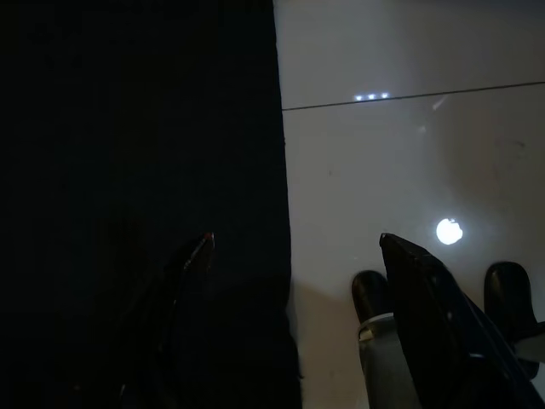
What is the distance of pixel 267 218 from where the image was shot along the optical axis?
1.991ft

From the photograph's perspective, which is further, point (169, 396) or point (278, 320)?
point (278, 320)

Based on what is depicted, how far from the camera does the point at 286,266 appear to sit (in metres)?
0.603

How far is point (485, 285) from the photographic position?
57.8 centimetres

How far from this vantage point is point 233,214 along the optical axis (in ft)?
1.985

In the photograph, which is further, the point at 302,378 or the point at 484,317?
the point at 302,378

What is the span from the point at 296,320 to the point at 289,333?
2.5 cm

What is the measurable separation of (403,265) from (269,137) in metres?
0.548

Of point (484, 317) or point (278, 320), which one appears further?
point (278, 320)

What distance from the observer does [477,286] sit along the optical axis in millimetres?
580

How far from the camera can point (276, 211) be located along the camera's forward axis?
609mm

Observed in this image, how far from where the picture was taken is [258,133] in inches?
24.48

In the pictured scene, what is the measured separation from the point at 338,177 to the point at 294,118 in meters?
0.137

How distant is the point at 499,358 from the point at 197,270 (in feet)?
0.233

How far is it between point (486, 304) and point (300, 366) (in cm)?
33.6

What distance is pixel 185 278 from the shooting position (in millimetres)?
84

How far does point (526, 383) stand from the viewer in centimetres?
6.1

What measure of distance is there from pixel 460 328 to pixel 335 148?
1.874ft

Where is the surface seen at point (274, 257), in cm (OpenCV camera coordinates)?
(-0.2, 9.0, 60.4)

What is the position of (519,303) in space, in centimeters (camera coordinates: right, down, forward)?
(39.2, 15.7, 54.9)

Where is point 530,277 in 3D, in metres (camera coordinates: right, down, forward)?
(0.427, 0.119, 0.569)
